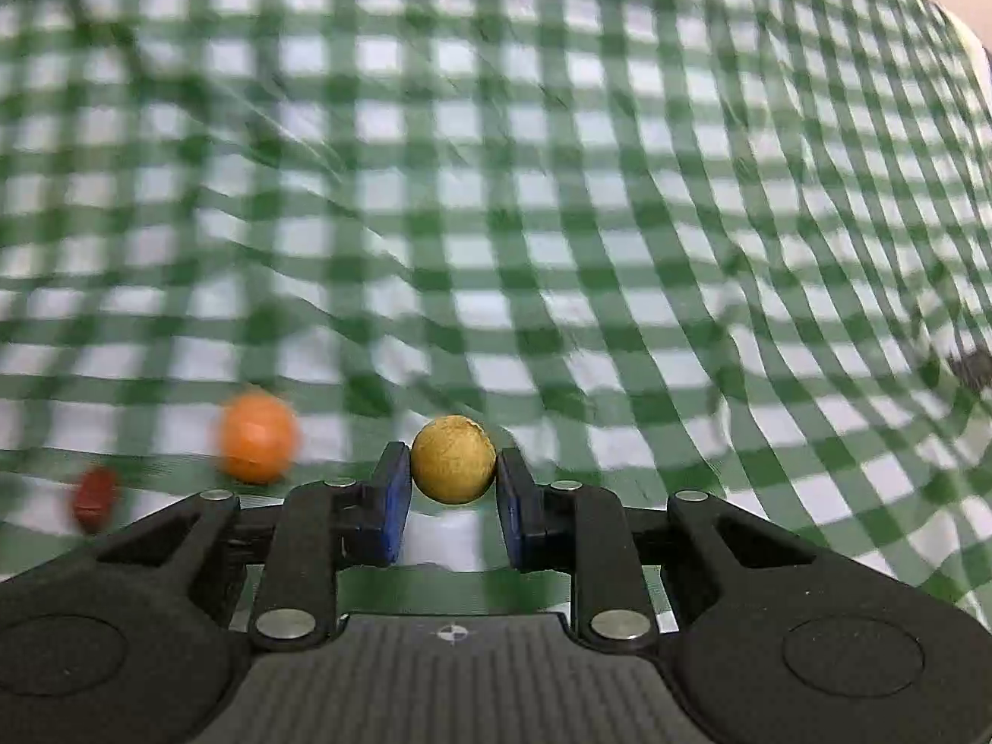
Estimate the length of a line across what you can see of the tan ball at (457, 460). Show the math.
Actual size ≈ 2.1 cm
Edge pixels: (410, 460), (496, 460)
Size in the image = 496 - 410 = 86 px
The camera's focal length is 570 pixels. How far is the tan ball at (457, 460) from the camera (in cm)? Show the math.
Depth = focal length × actual size / size in the image = 570 × 2.1 / 86 = 13.9 cm
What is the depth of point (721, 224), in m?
0.438
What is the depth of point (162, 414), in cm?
25.7
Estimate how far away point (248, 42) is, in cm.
39.9
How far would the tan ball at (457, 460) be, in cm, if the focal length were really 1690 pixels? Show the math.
Depth = focal length × actual size / size in the image = 1690 × 2.1 / 86 = 41.3 cm
